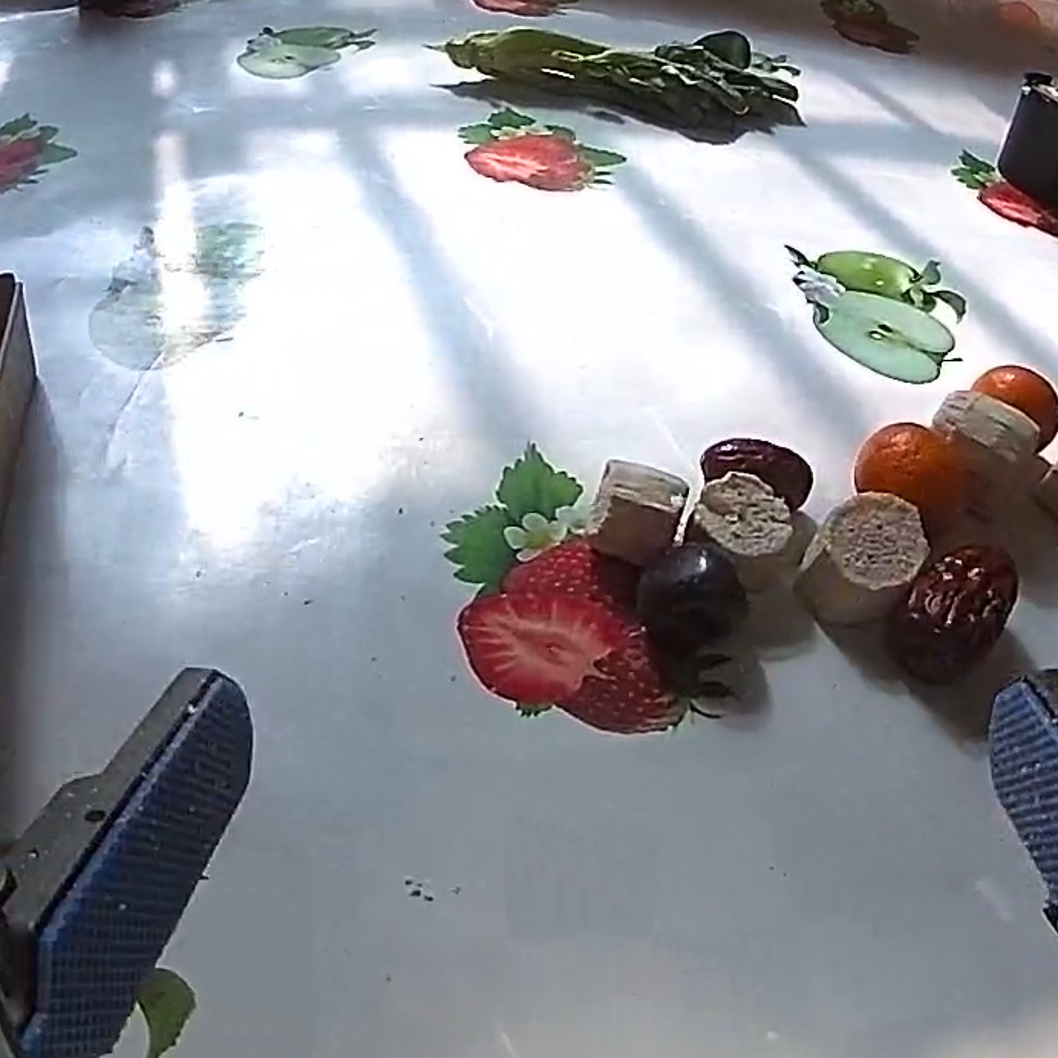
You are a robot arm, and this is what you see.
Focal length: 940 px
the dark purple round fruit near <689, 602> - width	1.0 in
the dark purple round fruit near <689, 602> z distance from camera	8.8 in
